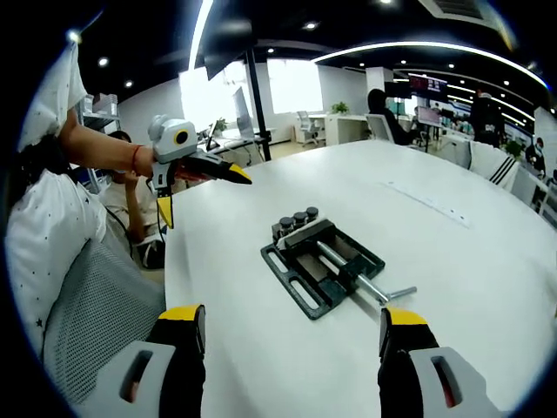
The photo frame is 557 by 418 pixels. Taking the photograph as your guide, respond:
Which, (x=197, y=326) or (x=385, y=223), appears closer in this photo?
(x=197, y=326)

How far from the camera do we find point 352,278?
0.196 meters

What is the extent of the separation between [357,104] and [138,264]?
18.188ft

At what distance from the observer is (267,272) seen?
10.65 inches

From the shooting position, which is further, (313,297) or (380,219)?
(380,219)

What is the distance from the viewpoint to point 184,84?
8.086 ft

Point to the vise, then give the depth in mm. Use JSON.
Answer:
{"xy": [322, 262], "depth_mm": 242}

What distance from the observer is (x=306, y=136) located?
3.624 meters

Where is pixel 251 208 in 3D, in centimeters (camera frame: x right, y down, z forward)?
(-8.3, -2.7, 44.0)

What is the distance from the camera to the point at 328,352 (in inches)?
6.23

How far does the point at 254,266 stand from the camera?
284mm

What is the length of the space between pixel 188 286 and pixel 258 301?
0.417 feet

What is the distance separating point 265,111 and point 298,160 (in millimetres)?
3502

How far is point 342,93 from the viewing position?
3.831m

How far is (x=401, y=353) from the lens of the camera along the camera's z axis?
0.230 feet

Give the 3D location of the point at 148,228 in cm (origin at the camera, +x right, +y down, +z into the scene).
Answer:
(-73.5, 4.8, 78.7)

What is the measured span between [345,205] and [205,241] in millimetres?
307

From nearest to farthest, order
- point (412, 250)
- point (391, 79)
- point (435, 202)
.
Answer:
point (412, 250) → point (435, 202) → point (391, 79)
